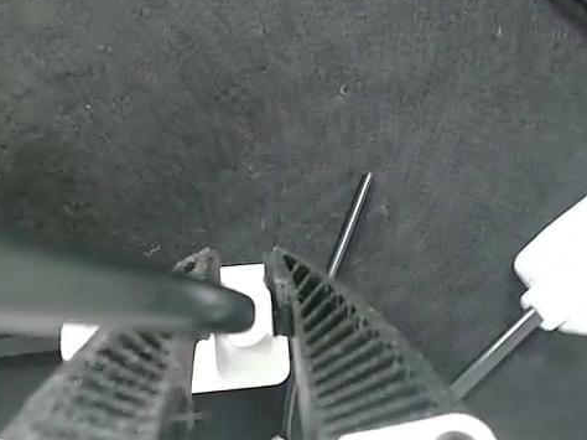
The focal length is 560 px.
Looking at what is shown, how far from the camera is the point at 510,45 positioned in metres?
0.19

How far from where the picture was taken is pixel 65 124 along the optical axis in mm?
162

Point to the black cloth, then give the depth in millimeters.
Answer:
(141, 52), 169 millimeters

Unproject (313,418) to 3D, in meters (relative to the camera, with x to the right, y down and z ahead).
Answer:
(0.003, 0.030, 0.087)

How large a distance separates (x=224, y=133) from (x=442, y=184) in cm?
6.9

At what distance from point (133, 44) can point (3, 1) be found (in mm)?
41

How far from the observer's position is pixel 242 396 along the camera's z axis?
0.16 metres

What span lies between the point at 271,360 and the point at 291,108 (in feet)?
0.27

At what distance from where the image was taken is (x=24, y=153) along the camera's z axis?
0.16 m

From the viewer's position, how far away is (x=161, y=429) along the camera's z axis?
0.08m

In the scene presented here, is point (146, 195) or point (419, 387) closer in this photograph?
point (419, 387)

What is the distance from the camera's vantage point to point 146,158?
16.4cm

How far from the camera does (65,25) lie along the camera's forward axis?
16.7cm

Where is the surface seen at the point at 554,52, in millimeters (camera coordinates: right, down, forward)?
(87, -56, 188)

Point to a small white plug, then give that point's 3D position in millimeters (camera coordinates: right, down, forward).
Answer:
(248, 351), at (-9, 27, 119)

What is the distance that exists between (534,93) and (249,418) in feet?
0.44

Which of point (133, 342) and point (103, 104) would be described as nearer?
point (133, 342)

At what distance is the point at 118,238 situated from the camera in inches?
6.26

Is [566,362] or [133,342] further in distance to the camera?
[566,362]
